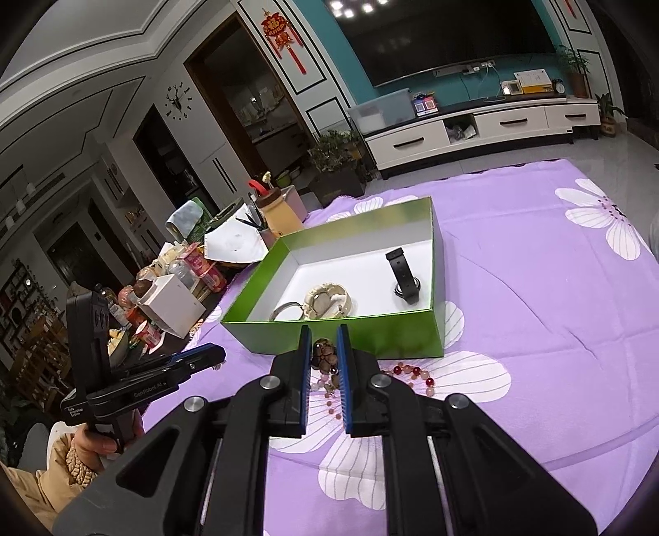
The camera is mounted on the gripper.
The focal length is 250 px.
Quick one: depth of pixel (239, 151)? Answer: 248 cm
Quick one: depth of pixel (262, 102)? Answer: 353 cm
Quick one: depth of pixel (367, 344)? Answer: 24 cm
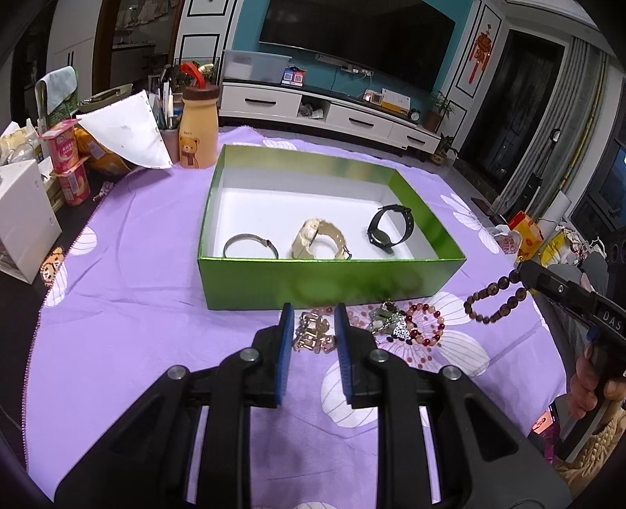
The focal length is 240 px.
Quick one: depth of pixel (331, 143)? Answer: 181 cm
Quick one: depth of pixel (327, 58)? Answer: 157 cm
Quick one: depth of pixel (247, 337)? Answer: 20 cm
